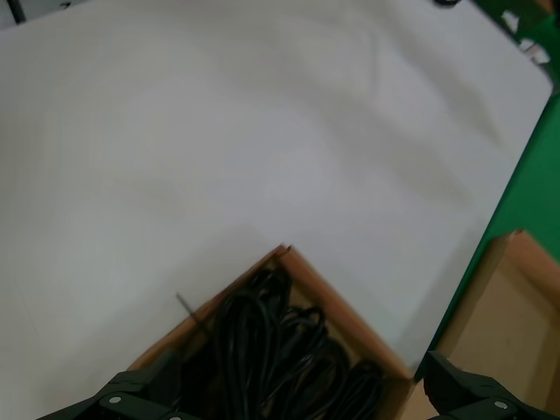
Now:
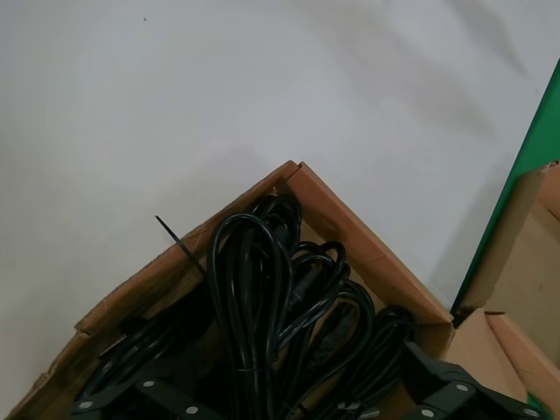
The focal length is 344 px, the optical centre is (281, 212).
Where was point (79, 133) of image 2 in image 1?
[118, 219]
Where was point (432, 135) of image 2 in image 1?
[411, 205]
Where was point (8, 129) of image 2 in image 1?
[66, 219]
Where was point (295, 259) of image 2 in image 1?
[284, 322]
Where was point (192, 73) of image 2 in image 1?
[206, 164]
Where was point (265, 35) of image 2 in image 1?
[267, 126]
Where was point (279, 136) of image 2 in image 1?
[276, 213]
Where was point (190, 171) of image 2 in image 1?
[202, 248]
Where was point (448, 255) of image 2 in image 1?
[420, 313]
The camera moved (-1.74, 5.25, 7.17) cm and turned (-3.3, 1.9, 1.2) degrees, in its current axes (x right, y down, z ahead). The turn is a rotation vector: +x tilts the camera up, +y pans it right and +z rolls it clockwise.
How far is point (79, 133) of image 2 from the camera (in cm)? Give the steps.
In image 1: (118, 219)
Lens distortion: small
Corrected for the turn = (118, 219) rotated by (3.3, -1.9, -1.2) degrees = (104, 203)
Parallax in y = 203 - 133 = 70 px
Pixels from centre = 203 - 212 = -9 px
Depth = (focal length · move down - pixels from centre · move ahead) / parallax = (344 · 5.25 - (-9) · 7.17) / 70 = (1806 - (-64.53)) / 70 = 1870.53 / 70 = 26.7 cm
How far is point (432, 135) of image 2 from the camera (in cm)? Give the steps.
In image 1: (411, 205)
Lens distortion: small
Corrected for the turn = (411, 205) rotated by (3.3, -1.9, -1.2) degrees = (398, 183)
Parallax in y = 183 - 135 = 48 px
Pixels from centre = 183 - 212 = -29 px
Depth = (focal length · move down - pixels from centre · move ahead) / parallax = (344 · 5.25 - (-29) · 7.17) / 48 = (1806 - (-207.93)) / 48 = 2013.93 / 48 = 42.0 cm
